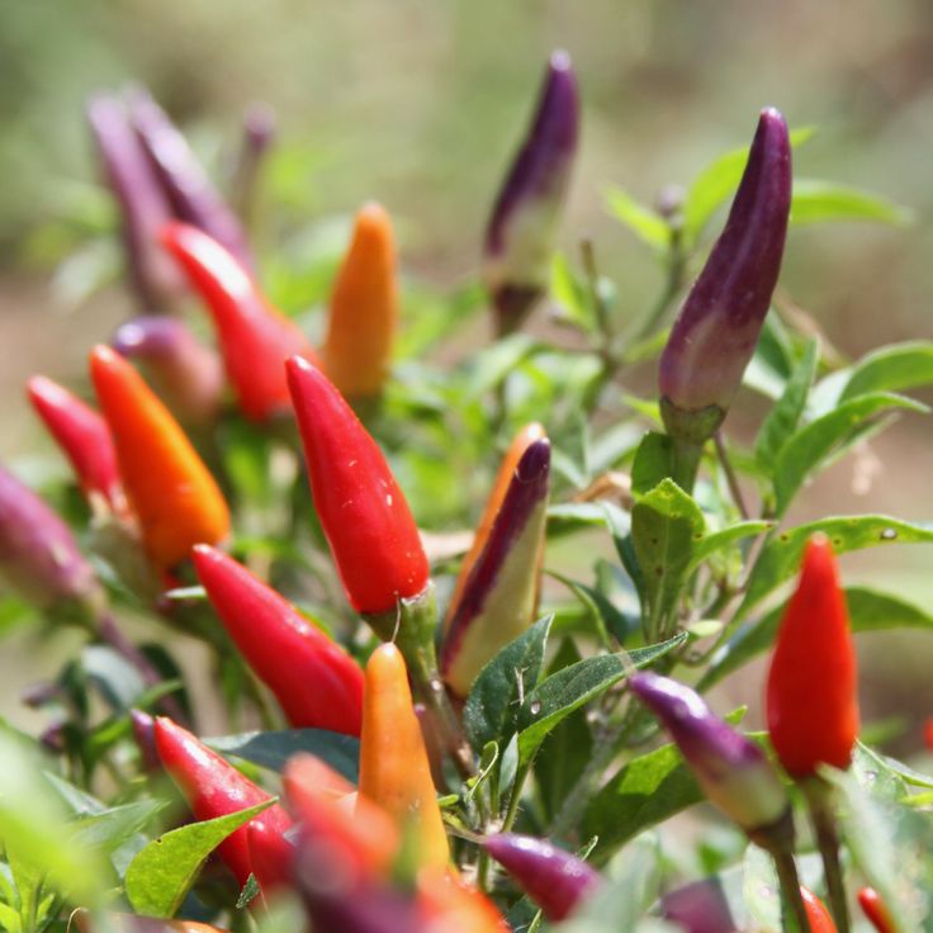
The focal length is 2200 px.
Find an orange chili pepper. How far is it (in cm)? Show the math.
Position in the image: (398, 754)
Edges: (373, 653), (426, 863)
Apparent size = √((426 - 373)² + (863 - 653)²) = 217 px
True size ≈ 2.6 cm
Depth = focal length × true size / apparent size = 2200 × 2.6 / 217 = 26.4 cm
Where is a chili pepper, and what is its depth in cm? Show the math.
Position in the image: (729, 293)
Edges: (681, 437), (782, 118)
Apparent size = √((782 - 681)² + (437 - 118)²) = 335 px
True size ≈ 4.7 cm
Depth = focal length × true size / apparent size = 2200 × 4.7 / 335 = 30.9 cm
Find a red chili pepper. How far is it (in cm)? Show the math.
Position in the image: (355, 498)
Edges: (299, 356), (396, 602)
Apparent size = √((396 - 299)² + (602 - 356)²) = 264 px
True size ≈ 3.7 cm
Depth = focal length × true size / apparent size = 2200 × 3.7 / 264 = 30.8 cm
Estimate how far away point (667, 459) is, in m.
0.319
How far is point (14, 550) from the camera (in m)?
0.368
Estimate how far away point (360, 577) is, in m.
0.308
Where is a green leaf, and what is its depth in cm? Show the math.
Position in the image: (578, 691)
Edges: (519, 729), (685, 633)
Apparent size = √((685 - 519)² + (729 - 633)²) = 192 px
True size ≈ 2.5 cm
Depth = focal length × true size / apparent size = 2200 × 2.5 / 192 = 28.6 cm
